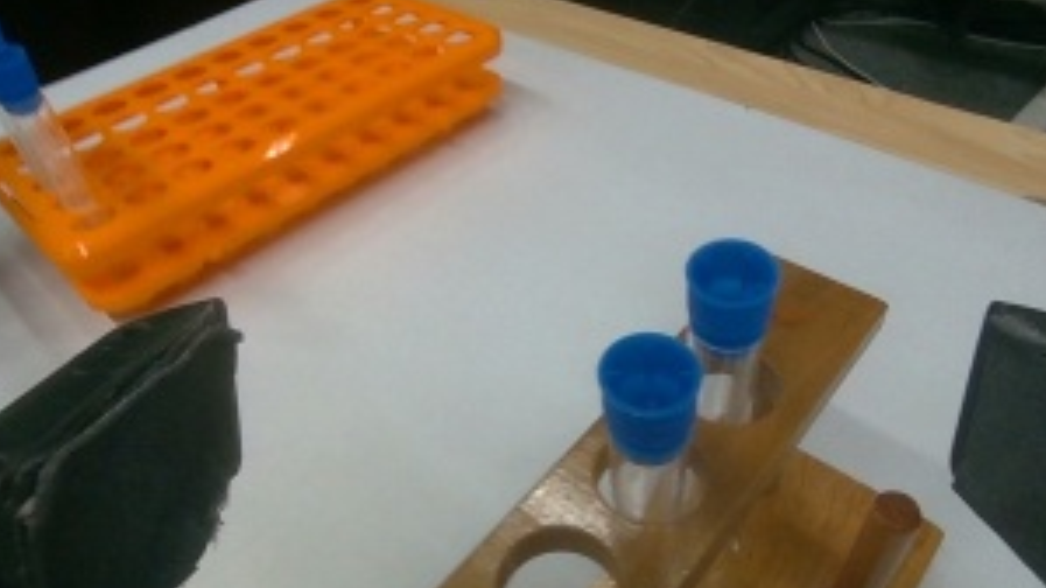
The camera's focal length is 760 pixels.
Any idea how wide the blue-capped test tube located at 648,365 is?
1.4 centimetres
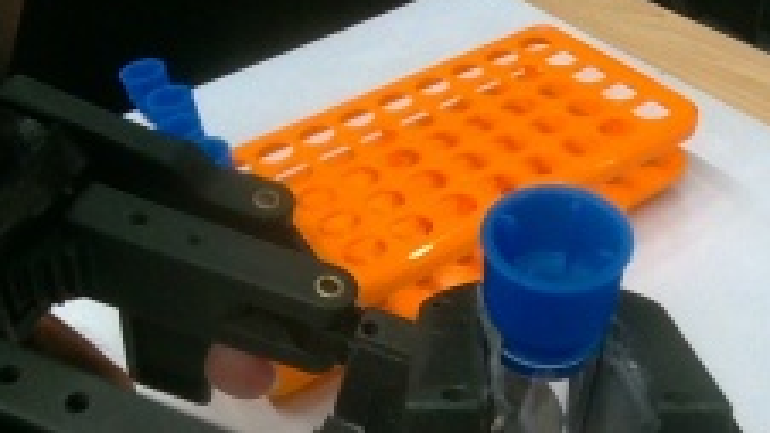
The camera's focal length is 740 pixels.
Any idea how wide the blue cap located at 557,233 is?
1.2 centimetres
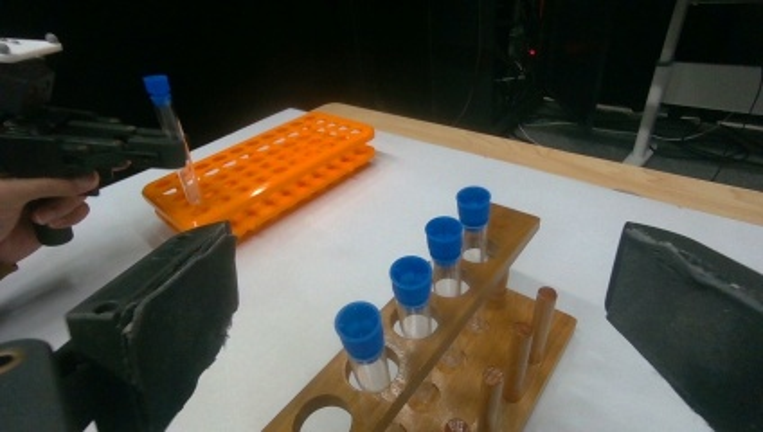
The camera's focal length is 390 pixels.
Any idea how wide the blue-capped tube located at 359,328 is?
1.3 centimetres
